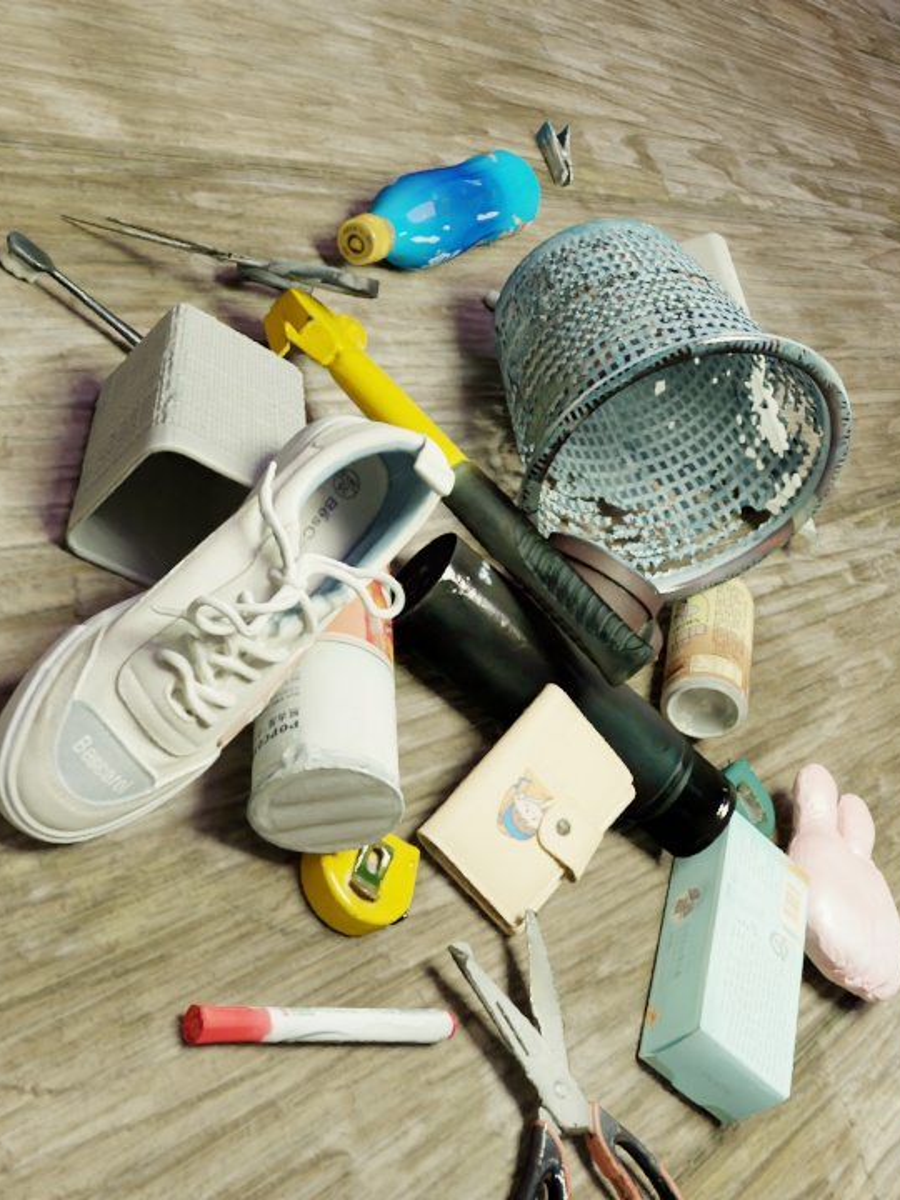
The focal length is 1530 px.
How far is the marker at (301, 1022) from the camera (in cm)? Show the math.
Edge pixels: (179, 1024), (457, 1024)
Actual span across the line of sight ≈ 12.6 cm
Span in the image = 457 − 179 = 278 px
Distance from the camera = focal length × actual span ÷ span in the image = 1530 × 12.6 ÷ 278 = 69.3 cm
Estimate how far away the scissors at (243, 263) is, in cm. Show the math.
Edge pixels: (65, 219), (379, 289)
Actual span across the line of sight ≈ 18.2 cm
Span in the image = √((379 − 65)² + (289 − 219)²) = 322 px
Distance from the camera = focal length × actual span ÷ span in the image = 1530 × 18.2 ÷ 322 = 86.5 cm
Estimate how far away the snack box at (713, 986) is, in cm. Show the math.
Edge pixels: (744, 817), (707, 1113)
Actual span across the line of sight ≈ 17.6 cm
Span in the image = √((744 − 707)² + (1113 − 817)²) = 298 px
Distance from the camera = focal length × actual span ÷ span in the image = 1530 × 17.6 ÷ 298 = 90.4 cm
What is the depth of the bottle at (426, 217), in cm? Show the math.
Edge pixels: (336, 242), (540, 188)
Actual span across the line of sight ≈ 14.8 cm
Span in the image = √((540 − 336)² + (242 − 188)²) = 211 px
Distance from the camera = focal length × actual span ÷ span in the image = 1530 × 14.8 ÷ 211 = 107.3 cm
